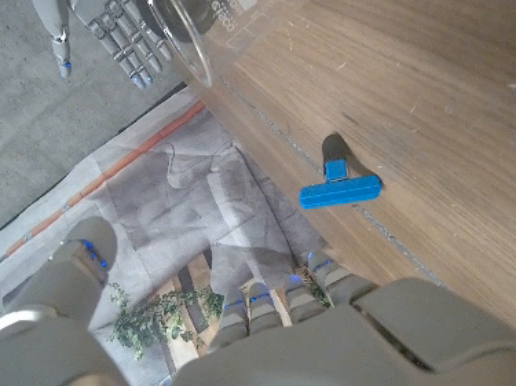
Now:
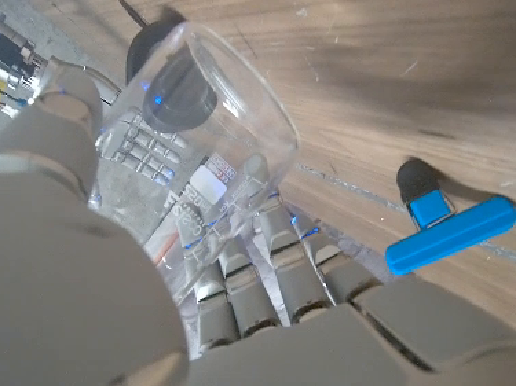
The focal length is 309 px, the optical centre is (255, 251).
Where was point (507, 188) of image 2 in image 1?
[379, 170]
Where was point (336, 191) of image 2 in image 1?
[286, 150]
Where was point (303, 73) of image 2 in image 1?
[283, 39]
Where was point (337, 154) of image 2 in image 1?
[292, 115]
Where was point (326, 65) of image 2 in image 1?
[298, 40]
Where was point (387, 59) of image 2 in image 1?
[332, 54]
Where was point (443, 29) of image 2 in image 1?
[359, 49]
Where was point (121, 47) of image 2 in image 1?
out of view
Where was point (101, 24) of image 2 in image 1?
out of view
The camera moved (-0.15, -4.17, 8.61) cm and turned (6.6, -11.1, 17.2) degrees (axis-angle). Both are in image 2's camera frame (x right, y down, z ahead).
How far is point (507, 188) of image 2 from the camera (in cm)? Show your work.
In image 1: (379, 170)
Lens distortion: small, but non-square pixels can throw off triangulation
Depth ≈ 18.1 cm
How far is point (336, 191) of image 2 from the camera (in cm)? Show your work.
In image 1: (286, 150)
Lens distortion: small, but non-square pixels can throw off triangulation
Depth ≈ 40.6 cm
